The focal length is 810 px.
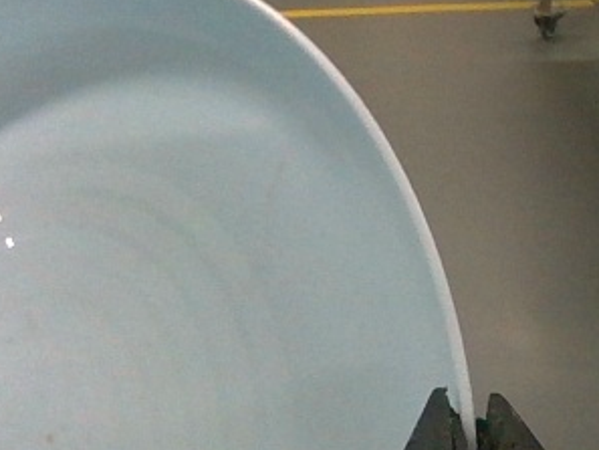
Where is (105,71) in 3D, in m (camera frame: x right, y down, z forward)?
(-0.036, -0.029, 0.156)

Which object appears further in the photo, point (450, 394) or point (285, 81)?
point (285, 81)

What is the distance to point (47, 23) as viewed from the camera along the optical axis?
0.514 ft

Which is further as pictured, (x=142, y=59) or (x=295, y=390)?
(x=142, y=59)

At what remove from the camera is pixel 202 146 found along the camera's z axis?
0.143 meters

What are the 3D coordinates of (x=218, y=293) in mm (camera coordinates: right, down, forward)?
(-13, 11, 137)

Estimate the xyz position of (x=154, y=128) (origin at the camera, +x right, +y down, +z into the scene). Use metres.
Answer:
(-0.026, -0.017, 0.150)

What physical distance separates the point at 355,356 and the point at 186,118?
0.054 meters

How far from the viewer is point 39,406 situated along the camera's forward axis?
0.150 metres

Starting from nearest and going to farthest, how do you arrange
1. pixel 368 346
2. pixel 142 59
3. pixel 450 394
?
pixel 450 394
pixel 368 346
pixel 142 59

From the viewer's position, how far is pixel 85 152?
0.519 feet

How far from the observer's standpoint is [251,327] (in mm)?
133

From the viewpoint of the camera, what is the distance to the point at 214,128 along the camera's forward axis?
0.142 metres

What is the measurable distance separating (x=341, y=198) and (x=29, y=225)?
0.227ft

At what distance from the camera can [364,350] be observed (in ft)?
0.390

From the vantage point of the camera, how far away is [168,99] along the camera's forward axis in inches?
5.84

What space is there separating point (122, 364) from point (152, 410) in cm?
1.1

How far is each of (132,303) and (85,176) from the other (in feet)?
0.091

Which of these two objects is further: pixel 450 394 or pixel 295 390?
pixel 295 390

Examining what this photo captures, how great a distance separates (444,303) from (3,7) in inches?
4.20

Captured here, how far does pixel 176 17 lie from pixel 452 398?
8.4cm

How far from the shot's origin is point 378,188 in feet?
0.384

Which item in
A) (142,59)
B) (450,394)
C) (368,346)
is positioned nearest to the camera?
(450,394)
